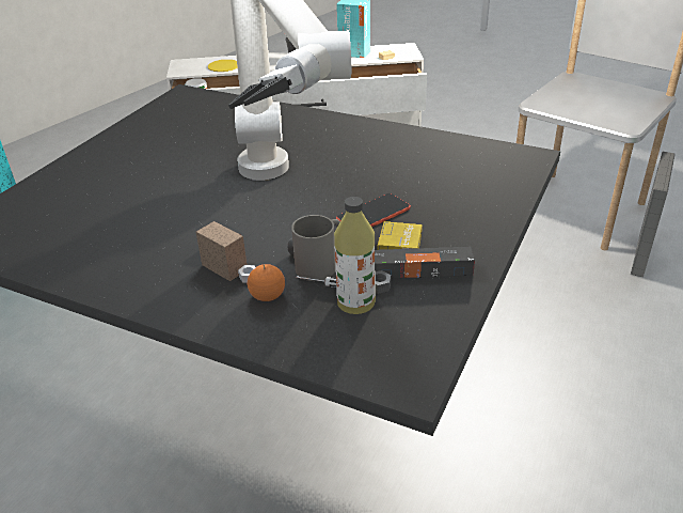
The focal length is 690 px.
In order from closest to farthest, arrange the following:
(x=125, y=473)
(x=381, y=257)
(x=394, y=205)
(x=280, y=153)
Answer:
(x=381, y=257), (x=394, y=205), (x=280, y=153), (x=125, y=473)

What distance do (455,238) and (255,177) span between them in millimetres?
497

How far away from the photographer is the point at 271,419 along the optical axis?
192.8cm

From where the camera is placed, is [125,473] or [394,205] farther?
[125,473]

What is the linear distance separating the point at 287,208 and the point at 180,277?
0.30m

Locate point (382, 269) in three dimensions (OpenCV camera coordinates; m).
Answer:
(0.076, 0.025, 1.283)

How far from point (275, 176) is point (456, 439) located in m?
0.85

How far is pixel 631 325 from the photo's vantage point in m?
2.19

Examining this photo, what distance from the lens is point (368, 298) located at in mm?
1207

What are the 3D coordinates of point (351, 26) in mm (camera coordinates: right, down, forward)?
(33, -746, 2237)

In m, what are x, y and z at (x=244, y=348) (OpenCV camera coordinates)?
(-0.162, 0.155, 1.155)

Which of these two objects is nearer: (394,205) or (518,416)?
(394,205)

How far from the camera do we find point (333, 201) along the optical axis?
152.2cm

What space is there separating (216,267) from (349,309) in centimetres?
28.1

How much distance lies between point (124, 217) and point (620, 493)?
135.6 cm

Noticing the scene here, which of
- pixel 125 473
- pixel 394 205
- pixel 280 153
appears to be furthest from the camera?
pixel 125 473

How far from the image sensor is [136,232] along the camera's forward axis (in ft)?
4.75

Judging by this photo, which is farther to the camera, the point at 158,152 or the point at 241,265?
the point at 158,152

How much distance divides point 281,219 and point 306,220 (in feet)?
0.59

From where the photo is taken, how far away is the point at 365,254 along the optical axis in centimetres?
114.6

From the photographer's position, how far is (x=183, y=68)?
2.26m

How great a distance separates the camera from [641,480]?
5.685ft

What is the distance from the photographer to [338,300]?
4.014 feet
